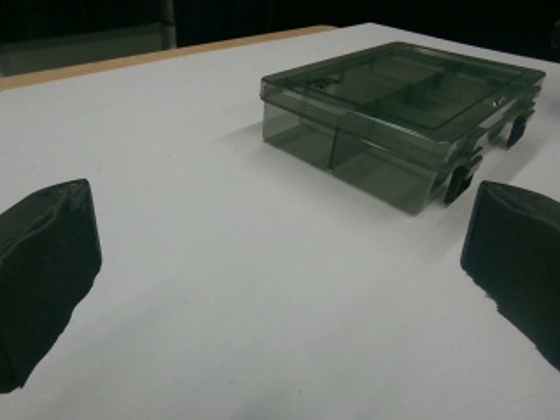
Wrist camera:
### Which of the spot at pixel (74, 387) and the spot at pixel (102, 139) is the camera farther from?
spot at pixel (102, 139)

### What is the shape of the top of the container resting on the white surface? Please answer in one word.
Rectangular

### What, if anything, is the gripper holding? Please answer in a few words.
Nothing; it is empty.

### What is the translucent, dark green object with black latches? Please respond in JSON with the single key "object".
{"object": "plastic storage box"}

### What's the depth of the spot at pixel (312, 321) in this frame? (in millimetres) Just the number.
161

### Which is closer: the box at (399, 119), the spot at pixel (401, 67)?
box at (399, 119)

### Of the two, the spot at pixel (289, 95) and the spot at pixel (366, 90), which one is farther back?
spot at pixel (366, 90)

